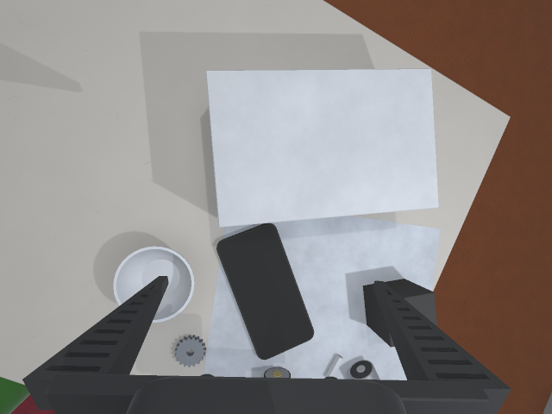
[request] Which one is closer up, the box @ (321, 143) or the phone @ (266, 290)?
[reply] box
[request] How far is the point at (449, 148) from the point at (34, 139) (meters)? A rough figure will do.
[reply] 0.52
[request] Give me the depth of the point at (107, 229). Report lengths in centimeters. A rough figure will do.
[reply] 34
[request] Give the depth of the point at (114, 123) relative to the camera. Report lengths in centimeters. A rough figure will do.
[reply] 33
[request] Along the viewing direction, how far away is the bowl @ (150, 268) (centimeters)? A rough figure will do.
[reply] 34
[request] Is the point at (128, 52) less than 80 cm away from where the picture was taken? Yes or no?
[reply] Yes.
